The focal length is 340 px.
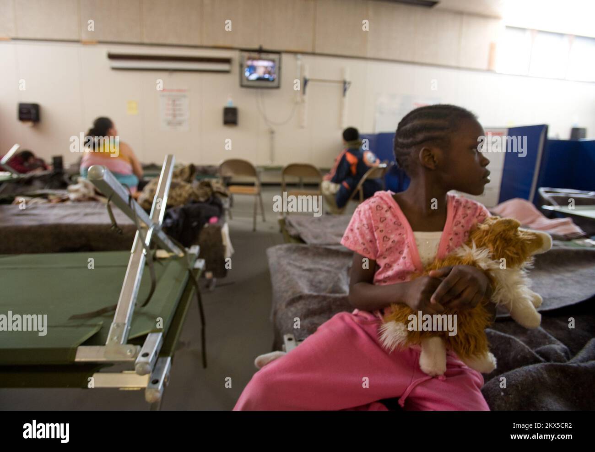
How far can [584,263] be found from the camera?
60.6 inches

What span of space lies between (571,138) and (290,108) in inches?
213

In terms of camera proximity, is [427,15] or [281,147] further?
[281,147]

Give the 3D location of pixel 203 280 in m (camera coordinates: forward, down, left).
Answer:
(2.35, 0.37, 0.64)

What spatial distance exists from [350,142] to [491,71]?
412 centimetres

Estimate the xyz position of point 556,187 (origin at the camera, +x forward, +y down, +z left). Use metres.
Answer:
(3.23, -0.36, -2.44)

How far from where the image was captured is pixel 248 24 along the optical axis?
18.9ft

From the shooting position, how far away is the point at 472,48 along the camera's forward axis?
5.37 metres

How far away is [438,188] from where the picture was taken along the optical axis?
0.79m

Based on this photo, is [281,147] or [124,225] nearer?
[124,225]

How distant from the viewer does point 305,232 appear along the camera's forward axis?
2.14m

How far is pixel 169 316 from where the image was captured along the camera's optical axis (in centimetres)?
110

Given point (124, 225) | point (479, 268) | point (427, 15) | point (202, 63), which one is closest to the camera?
point (479, 268)

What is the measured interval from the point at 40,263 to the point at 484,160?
1.57 m

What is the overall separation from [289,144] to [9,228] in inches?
202

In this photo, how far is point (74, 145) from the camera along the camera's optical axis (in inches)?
59.2

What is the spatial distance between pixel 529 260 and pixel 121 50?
673 cm

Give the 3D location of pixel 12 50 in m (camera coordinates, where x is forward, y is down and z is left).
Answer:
(0.99, -0.51, 0.82)

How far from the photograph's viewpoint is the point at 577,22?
25.5 inches

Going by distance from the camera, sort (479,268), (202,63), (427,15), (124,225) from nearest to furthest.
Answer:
(479,268)
(124,225)
(427,15)
(202,63)

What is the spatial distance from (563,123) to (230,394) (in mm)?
8171

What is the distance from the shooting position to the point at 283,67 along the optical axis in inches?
244

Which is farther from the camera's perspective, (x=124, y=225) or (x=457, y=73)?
(x=457, y=73)
